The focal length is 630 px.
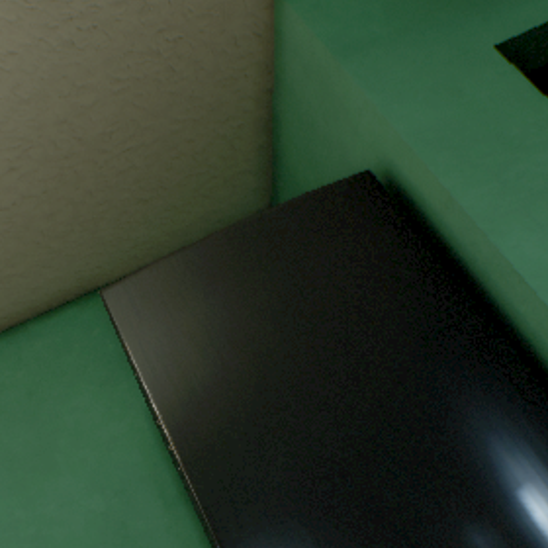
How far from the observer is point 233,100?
5.72 ft

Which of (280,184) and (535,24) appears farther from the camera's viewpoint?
(280,184)

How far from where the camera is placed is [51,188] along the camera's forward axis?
162 centimetres

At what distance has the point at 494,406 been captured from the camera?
1.09 m

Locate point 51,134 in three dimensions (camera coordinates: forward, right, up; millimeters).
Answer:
(1502, -532, 328)

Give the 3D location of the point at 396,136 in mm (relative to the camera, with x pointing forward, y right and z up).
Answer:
(1336, 215, 246)

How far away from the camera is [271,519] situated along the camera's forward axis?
97 centimetres

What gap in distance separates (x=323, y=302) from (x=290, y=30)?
705mm

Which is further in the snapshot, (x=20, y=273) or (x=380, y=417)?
(x=20, y=273)

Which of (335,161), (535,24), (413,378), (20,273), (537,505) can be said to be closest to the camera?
(537,505)

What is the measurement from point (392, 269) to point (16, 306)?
1.19 metres

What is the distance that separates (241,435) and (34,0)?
930 mm

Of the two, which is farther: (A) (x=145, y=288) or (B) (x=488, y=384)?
(A) (x=145, y=288)

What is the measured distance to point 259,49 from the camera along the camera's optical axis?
1.67 meters

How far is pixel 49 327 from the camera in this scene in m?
1.92

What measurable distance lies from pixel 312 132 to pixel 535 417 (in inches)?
34.7

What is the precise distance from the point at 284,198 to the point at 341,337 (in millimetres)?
935

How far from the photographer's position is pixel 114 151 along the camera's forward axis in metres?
1.64

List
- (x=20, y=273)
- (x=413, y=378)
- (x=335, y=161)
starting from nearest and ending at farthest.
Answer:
(x=413, y=378), (x=335, y=161), (x=20, y=273)

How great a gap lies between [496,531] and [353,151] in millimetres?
861

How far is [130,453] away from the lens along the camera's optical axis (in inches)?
66.7

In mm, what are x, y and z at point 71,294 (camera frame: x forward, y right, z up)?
(1962, -653, -64)

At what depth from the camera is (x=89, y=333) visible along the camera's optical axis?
1914 millimetres
